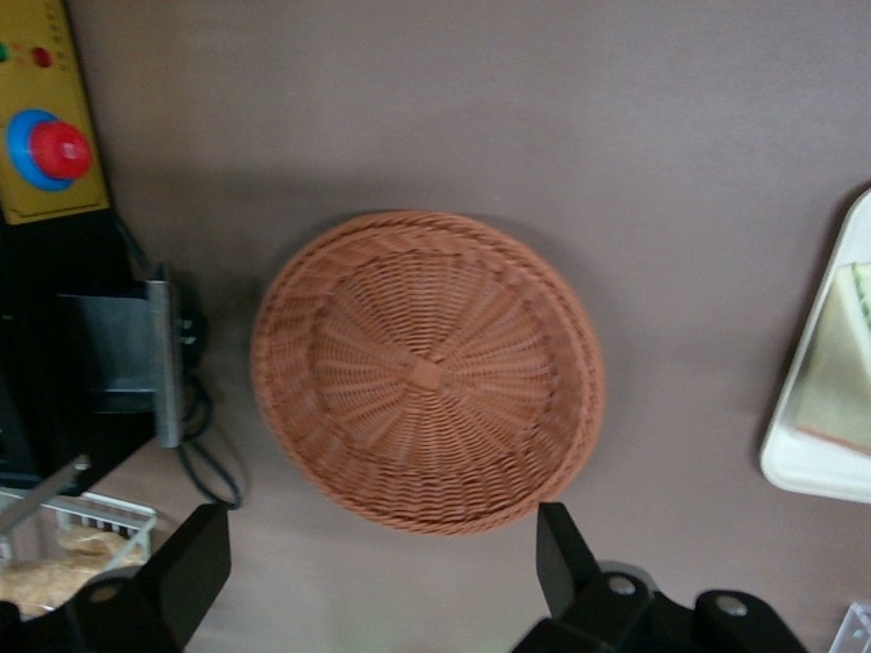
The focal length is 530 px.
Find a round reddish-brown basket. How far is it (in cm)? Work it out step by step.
Position in the image: (428, 373)
Opposite edges: (304, 247), (553, 495)
Size in pixels = √((553 - 304)² + (495 - 247)²) = 351 px
Physical size ≈ 28.8 cm
Distance from the camera = focal length · physical size / size in pixels = 530 · 28.8 / 351 = 43.5 cm
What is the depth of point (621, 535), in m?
0.52
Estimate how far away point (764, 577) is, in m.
0.51
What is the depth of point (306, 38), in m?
0.40
